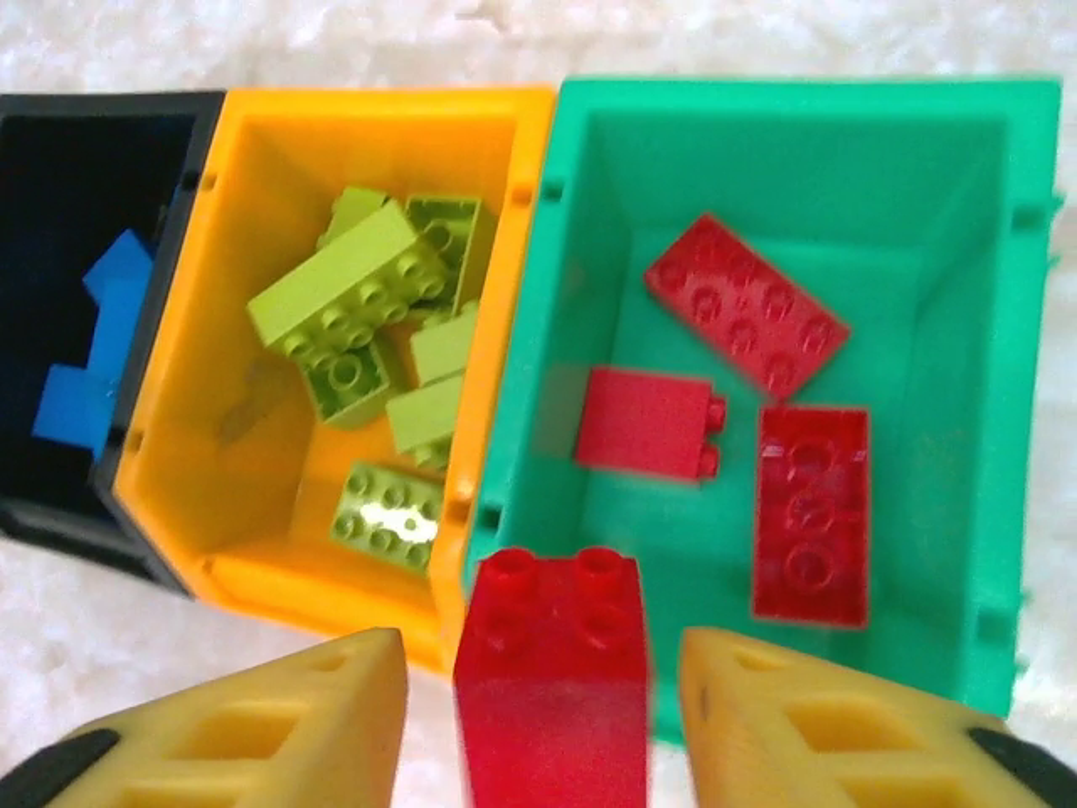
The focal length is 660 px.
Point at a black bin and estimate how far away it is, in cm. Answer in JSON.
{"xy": [68, 152], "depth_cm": 26.0}
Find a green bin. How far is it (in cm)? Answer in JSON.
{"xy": [875, 186], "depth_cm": 18.7}
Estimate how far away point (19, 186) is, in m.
0.26
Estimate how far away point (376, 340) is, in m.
0.25
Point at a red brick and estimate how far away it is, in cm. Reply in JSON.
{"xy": [551, 674], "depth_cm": 9.2}
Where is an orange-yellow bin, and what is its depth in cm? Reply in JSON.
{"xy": [253, 169], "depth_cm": 22.7}
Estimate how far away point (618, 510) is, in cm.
23.4
